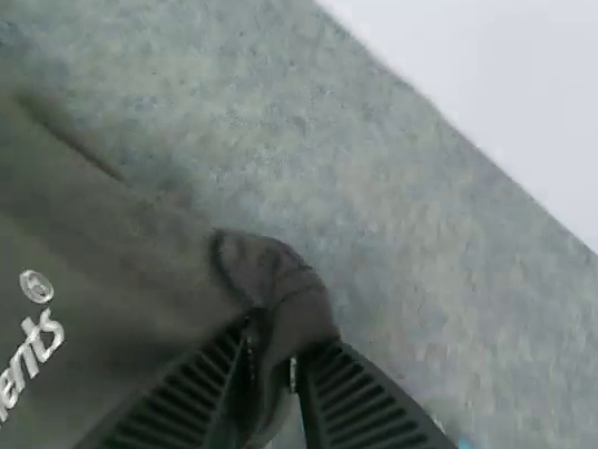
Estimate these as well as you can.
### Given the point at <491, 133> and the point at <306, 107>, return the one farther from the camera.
the point at <491, 133>

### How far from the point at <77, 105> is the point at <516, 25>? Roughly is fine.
0.30 m

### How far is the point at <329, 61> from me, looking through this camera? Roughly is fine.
0.37 m

